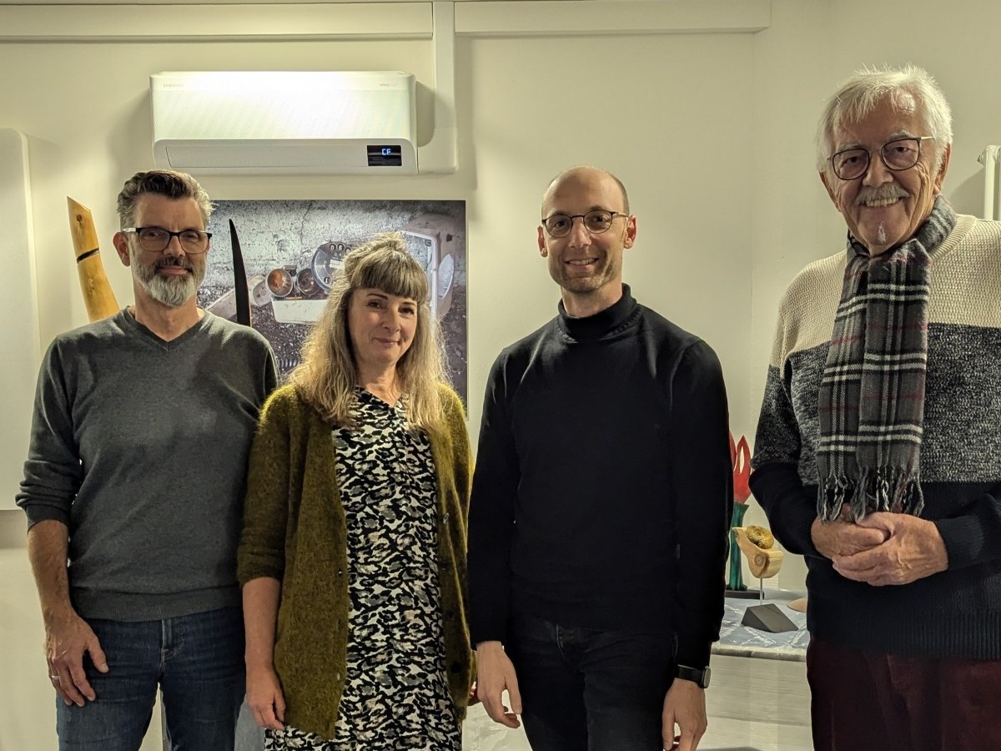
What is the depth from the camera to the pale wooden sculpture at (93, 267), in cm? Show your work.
Opposite edges: (70, 197), (105, 318)
Real size across the line of sight ≈ 36.4 cm
Size in pixels = sqrt((105 - 70)^2 + (318 - 197)^2) = 126 px
Focal length ≈ 800 px
Distance from the camera = focal length * real size / size in pixels = 800 * 36.4 / 126 = 231.1 cm
